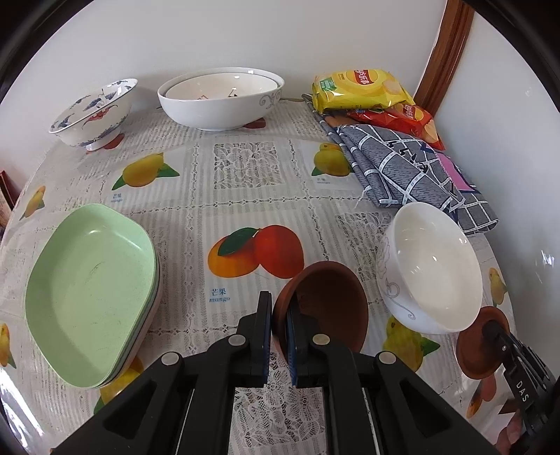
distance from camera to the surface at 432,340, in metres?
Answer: 0.160
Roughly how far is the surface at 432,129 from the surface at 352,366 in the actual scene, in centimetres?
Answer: 44.2
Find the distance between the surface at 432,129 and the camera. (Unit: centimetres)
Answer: 28.8
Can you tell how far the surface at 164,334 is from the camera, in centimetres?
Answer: 14.1
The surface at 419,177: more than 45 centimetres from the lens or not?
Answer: no
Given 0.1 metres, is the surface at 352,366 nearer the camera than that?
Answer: yes
